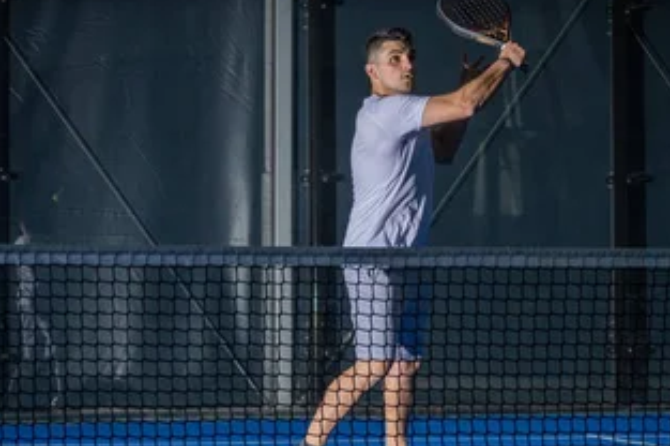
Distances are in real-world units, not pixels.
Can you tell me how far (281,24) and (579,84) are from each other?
2.41 m

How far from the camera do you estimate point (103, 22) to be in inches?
846

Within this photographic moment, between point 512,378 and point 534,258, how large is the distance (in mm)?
12100

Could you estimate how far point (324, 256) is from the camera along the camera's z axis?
368 inches

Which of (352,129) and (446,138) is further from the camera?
(352,129)

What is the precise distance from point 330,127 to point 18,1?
97.1 inches

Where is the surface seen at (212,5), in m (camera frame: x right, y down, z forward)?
(-0.90, -1.61, 21.73)

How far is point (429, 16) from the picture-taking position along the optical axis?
22.0 m

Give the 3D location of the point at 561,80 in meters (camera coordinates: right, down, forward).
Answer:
(1.72, -1.08, 22.27)

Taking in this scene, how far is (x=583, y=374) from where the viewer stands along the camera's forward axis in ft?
67.7

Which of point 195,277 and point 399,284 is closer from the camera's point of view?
point 399,284

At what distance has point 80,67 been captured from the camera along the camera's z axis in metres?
21.4

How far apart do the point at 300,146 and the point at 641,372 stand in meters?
3.05

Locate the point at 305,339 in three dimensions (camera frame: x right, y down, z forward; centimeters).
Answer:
(-22, 85, 2146)

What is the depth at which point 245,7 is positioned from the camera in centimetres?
2179

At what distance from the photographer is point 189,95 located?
2162cm

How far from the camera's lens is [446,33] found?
22099mm

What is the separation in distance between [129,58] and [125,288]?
1.70m

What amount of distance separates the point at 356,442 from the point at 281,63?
4.73 meters

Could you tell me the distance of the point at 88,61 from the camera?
2144 cm
